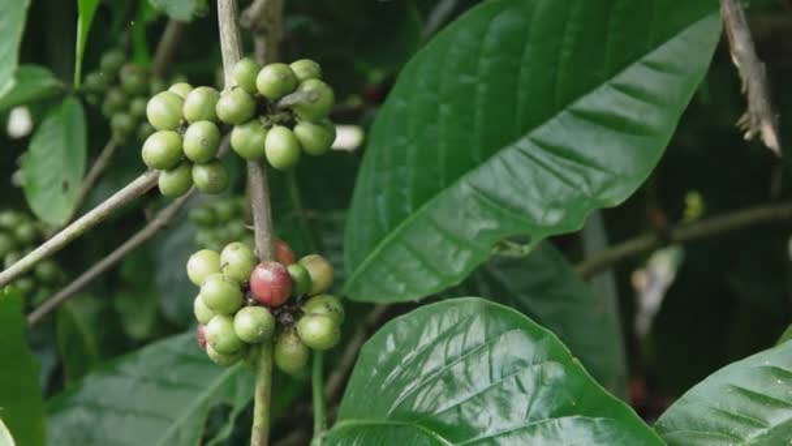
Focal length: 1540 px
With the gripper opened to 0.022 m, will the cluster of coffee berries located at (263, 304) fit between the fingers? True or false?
False
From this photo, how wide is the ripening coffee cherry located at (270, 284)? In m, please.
About 0.011 m
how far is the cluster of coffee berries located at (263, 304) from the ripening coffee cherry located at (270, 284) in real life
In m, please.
About 0.011 m
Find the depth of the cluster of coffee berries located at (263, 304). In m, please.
About 0.404 m
